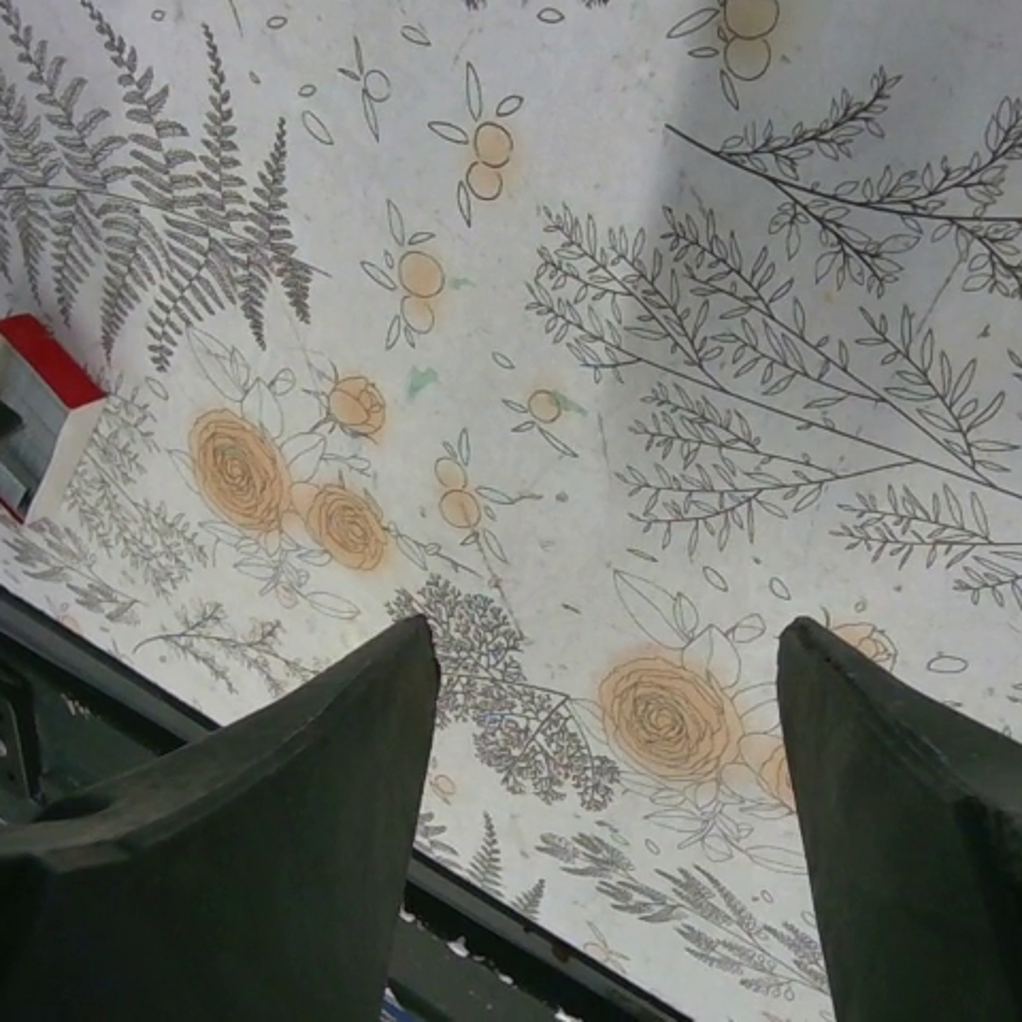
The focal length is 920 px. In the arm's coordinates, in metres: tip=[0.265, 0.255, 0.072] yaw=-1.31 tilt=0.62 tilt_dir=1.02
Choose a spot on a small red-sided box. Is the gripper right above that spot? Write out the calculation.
Small red-sided box: pixel (33, 373)
Going straight down, the gripper lands at: (743, 483)
Error right in the picture ≈ -0.222 m
Error up in the picture ≈ 0.003 m
Picture right, in the arm's axes = (cos(yaw), sin(yaw)) = (cos(-1.31), sin(-1.31)) = (0.258, -0.966)
Picture up, in the arm's axes = (-sin(yaw), cos(yaw)) = (0.966, 0.258)
Move = error right · picture right + error up · picture up = -0.222 · (0.258, -0.966) + 0.003 · (0.966, 0.258) = (-0.054, 0.215) m
Target = tip + move = (0.265, 0.255) + (-0.054, 0.215) = (0.211, 0.470) m
Length of the move = √((-0.054)² + 0.215²) = 0.222 m
Lined up (within 0.02 m)? 0.222 ≥ 0.02, so no
